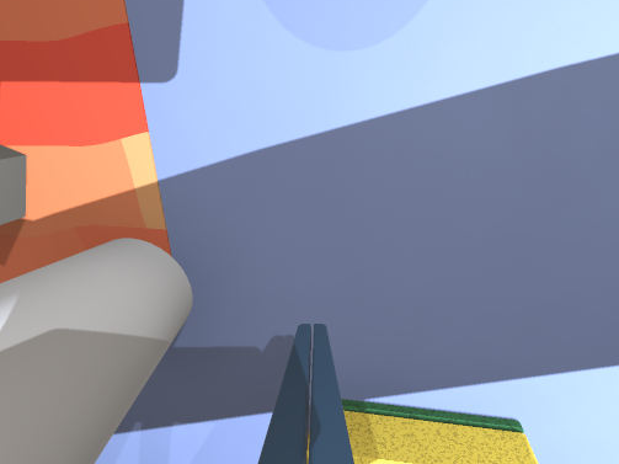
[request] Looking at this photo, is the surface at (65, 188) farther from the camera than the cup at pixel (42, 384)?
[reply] yes
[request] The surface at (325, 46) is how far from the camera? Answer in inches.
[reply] Estimated at 4.8 inches.
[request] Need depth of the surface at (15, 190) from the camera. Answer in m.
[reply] 0.155 meters, roughly.
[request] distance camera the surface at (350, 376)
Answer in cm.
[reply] The camera is 16.8 centimeters from the surface at (350, 376).
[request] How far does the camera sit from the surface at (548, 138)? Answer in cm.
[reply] 11.9 centimeters from the camera.
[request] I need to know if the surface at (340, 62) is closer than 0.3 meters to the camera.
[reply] yes
